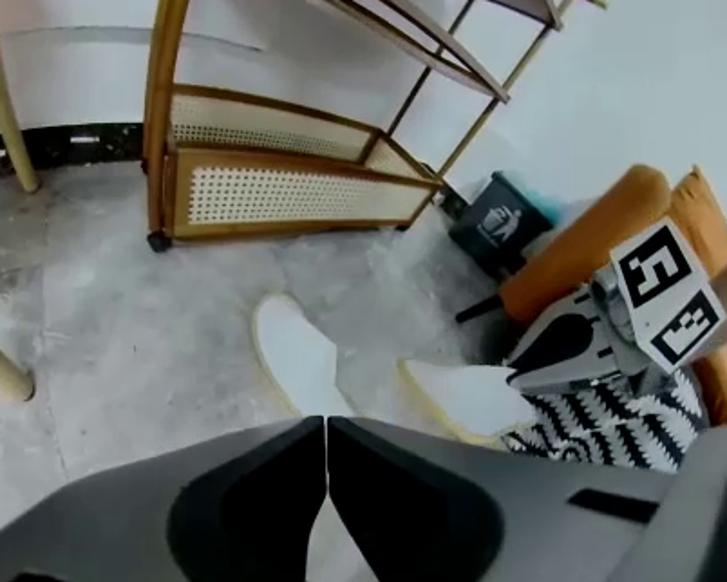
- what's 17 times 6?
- 17 times 6 is 102.
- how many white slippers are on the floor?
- two
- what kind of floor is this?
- It's a grey, concrete-looking floor indoors.
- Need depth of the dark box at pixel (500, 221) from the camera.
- Roughly 895 millimeters from the viewpoint.
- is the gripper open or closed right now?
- closed, fingertips together
